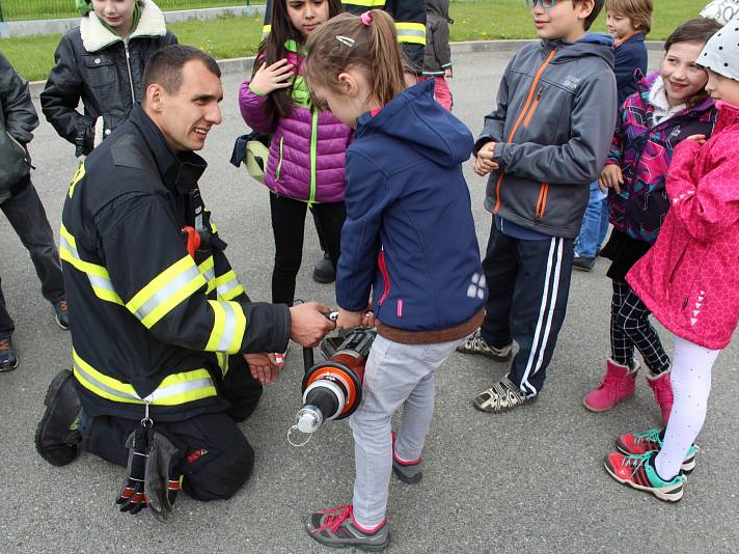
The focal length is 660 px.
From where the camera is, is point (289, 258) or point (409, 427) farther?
point (289, 258)

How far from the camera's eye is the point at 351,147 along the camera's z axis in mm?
1967

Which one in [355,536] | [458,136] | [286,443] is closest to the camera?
[458,136]

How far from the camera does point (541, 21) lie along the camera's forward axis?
8.27 feet

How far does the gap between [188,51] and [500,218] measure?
1.44 metres

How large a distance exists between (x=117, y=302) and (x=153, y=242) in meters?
0.32

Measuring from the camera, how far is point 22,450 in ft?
9.12

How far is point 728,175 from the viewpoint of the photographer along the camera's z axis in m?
2.07

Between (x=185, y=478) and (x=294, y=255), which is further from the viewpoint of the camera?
(x=294, y=255)

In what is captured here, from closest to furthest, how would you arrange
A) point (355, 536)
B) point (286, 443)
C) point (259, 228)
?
point (355, 536), point (286, 443), point (259, 228)

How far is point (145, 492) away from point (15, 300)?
2.13 metres

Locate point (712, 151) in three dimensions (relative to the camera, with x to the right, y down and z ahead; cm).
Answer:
(112, -41, 214)

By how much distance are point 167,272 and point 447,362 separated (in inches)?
67.5

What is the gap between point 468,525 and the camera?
97.6 inches

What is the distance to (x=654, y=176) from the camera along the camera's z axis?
2.59 metres

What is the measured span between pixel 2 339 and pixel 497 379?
2.52 meters

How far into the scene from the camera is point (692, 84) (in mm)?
2465

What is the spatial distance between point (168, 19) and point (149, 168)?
1149cm

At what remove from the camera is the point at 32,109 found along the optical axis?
10.8 feet

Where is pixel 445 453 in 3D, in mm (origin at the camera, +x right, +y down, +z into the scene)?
(329, 764, 2832)

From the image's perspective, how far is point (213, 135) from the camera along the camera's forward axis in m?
6.70

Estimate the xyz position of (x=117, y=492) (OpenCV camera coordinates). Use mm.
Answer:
(-996, 852, 2589)

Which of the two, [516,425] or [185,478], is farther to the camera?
[516,425]
